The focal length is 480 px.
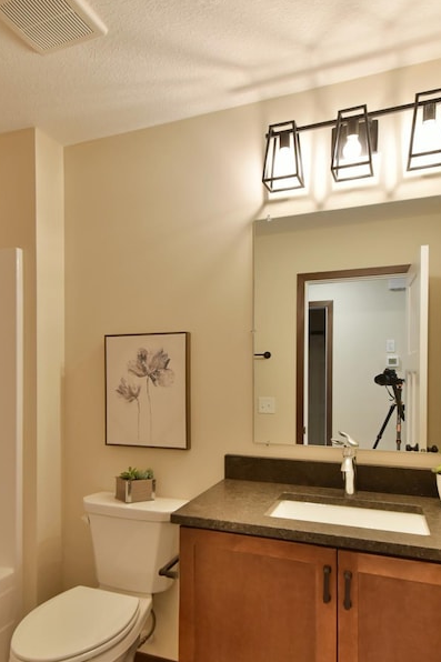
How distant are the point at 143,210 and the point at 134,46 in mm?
648

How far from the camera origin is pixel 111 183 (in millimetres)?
2336

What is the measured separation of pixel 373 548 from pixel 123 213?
5.81ft

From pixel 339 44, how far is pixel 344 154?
13.8 inches

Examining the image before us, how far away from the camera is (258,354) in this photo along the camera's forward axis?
78.4 inches

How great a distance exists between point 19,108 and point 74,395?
4.27 ft

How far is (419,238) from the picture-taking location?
1.85 m

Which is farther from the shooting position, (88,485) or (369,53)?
(88,485)

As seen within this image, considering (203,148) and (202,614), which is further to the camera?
(203,148)

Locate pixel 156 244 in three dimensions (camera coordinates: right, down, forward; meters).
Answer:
(-0.30, -0.38, 2.22)

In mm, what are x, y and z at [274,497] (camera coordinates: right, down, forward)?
(197, 613, 1698)

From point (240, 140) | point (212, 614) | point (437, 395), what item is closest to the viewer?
point (212, 614)

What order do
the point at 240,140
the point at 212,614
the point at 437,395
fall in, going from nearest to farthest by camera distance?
1. the point at 212,614
2. the point at 437,395
3. the point at 240,140

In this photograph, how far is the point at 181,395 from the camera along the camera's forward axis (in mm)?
2078

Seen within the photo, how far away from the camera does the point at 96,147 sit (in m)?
2.40

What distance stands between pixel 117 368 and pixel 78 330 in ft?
1.02

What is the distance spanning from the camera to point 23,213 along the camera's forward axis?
228 centimetres

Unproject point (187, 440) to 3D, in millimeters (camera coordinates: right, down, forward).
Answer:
(-150, 490, 2054)

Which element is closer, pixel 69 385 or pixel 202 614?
pixel 202 614

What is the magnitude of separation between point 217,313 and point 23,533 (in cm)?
136

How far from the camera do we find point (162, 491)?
81.9 inches

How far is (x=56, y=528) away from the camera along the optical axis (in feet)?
7.17

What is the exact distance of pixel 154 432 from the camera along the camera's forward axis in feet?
6.91
